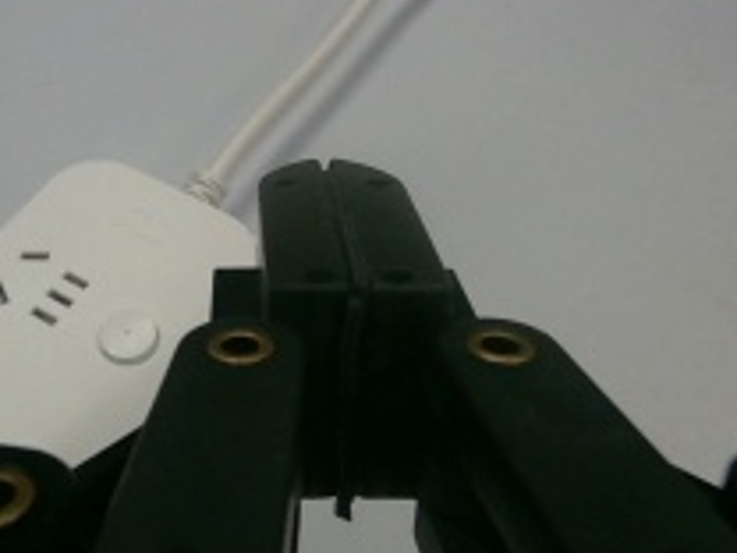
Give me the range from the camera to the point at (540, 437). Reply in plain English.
The depth of the point at (540, 437) is 68 mm.
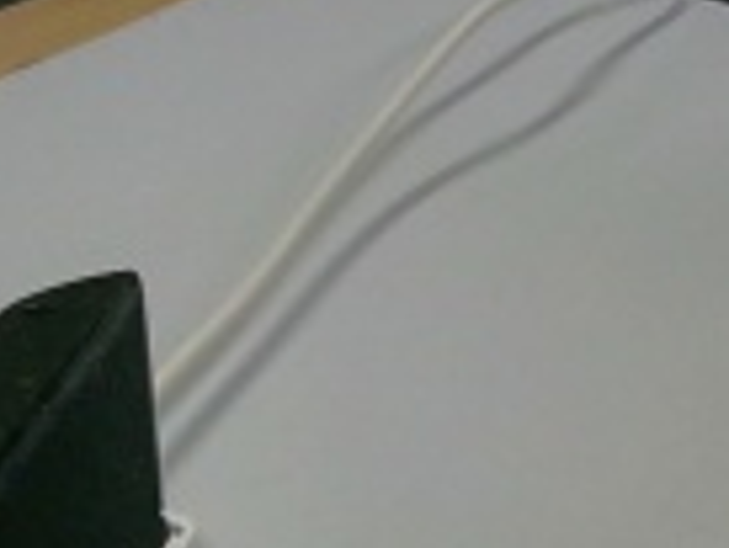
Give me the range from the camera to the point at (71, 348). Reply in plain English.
The depth of the point at (71, 348) is 97 mm.
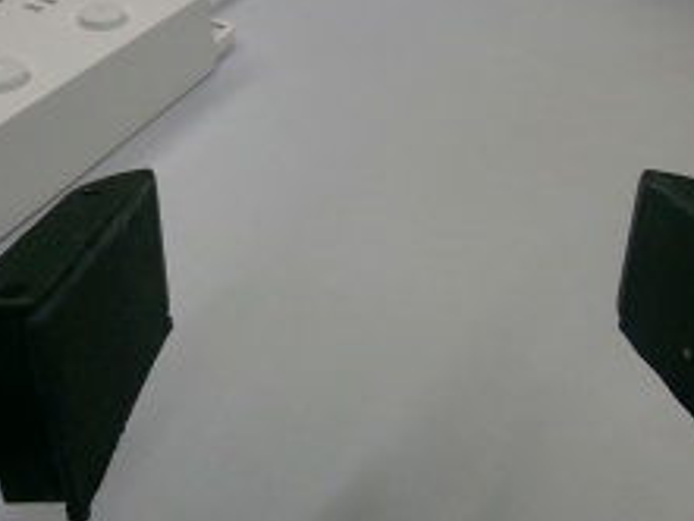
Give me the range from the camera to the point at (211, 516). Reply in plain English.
The depth of the point at (211, 516) is 134 mm.
